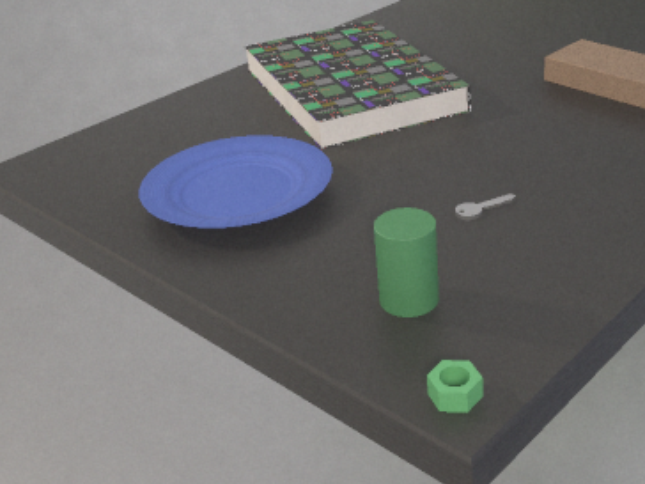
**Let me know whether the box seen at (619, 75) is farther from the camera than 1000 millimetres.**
No.

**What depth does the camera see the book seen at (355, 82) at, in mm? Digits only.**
812

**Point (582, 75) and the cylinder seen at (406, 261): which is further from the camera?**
point (582, 75)

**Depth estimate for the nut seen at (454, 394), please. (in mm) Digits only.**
478

